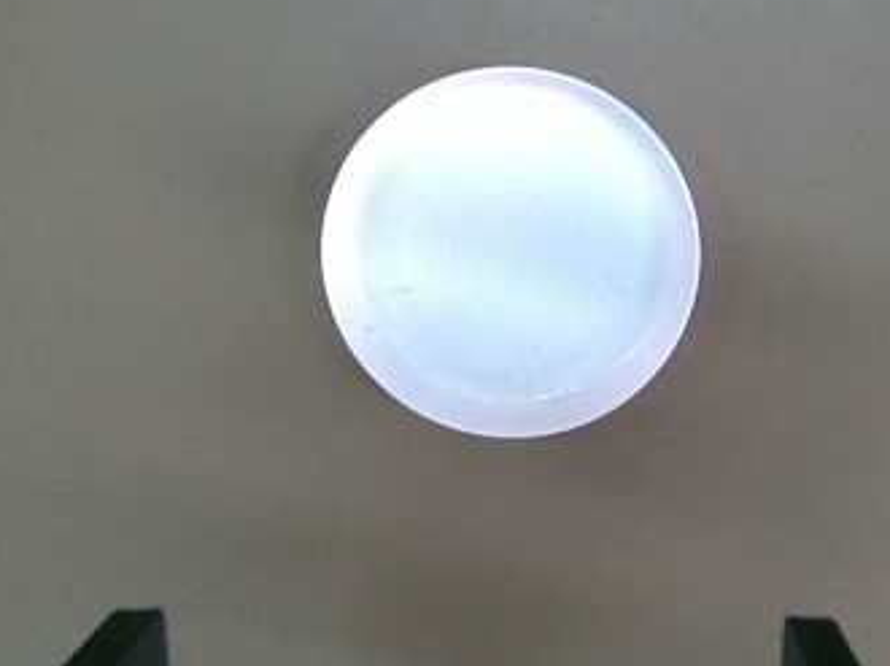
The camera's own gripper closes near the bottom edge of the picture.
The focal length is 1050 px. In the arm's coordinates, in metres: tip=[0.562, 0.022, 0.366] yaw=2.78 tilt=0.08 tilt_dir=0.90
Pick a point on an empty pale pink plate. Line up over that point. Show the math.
Empty pale pink plate: pixel (513, 249)
Going straight down, the gripper lands at: (541, 245)
Error right in the picture ≈ -0.015 m
Error up in the picture ≈ -0.001 m
Picture right, in the arm's axes = (cos(yaw), sin(yaw)) = (cos(2.78), sin(2.78)) = (-0.935, 0.354)
Picture up, in the arm's axes = (-sin(yaw), cos(yaw)) = (-0.354, -0.935)
Move = error right * picture right + error up * picture up = -0.015 * (-0.935, 0.354) + (-0.001) * (-0.354, -0.935) = (0.014, -0.004) m
Goal = tip + move = (0.562, 0.022) + (0.014, -0.004) = (0.576, 0.018) m
Distance to move = sqrt(0.014^2 + (-0.004)^2) = 0.015 m
Lined up to begin with (within 0.02 m)? 0.015 < 0.02, so yes
